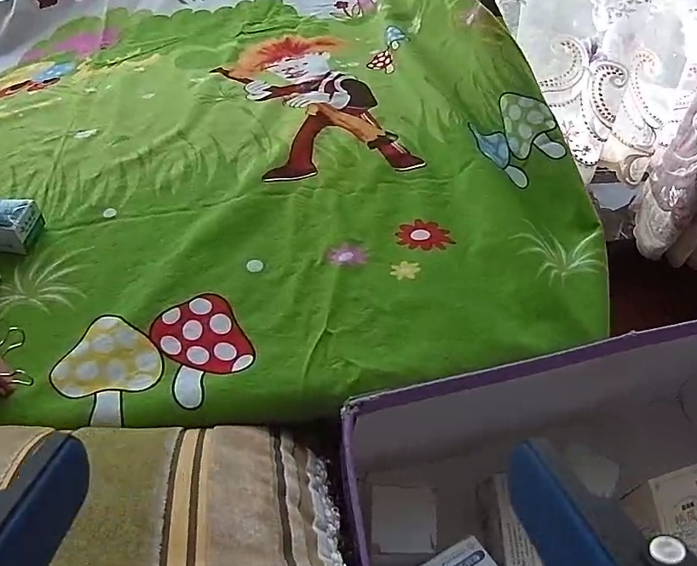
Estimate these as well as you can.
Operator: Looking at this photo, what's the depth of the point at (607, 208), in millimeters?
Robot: 1160 millimeters
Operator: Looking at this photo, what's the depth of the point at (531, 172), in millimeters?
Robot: 353 millimeters
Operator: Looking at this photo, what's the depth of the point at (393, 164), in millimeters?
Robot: 377 millimeters
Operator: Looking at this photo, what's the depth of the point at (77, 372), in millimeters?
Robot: 255 millimeters
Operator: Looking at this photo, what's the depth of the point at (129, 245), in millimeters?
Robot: 319 millimeters
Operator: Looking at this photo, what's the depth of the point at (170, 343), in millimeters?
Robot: 273 millimeters
